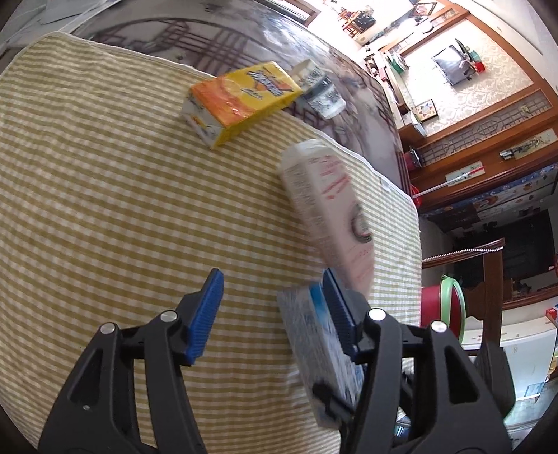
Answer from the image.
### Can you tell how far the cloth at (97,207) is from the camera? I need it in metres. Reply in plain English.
In camera coordinates, the cloth at (97,207) has a depth of 0.127 metres.

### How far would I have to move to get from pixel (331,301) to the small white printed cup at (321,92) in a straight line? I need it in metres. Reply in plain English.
The estimated distance from the small white printed cup at (321,92) to pixel (331,301) is 0.279 metres.

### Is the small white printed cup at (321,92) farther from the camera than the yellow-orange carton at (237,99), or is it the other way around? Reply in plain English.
Of the small white printed cup at (321,92) and the yellow-orange carton at (237,99), the one sitting further away is the small white printed cup.

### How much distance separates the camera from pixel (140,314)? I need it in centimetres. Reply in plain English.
Looking through the camera, pixel (140,314) is about 13.1 centimetres away.

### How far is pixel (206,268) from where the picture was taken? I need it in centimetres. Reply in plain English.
Measured from the camera, pixel (206,268) is 16.8 centimetres away.

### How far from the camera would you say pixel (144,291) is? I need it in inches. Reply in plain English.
The camera is separated from pixel (144,291) by 5.4 inches.

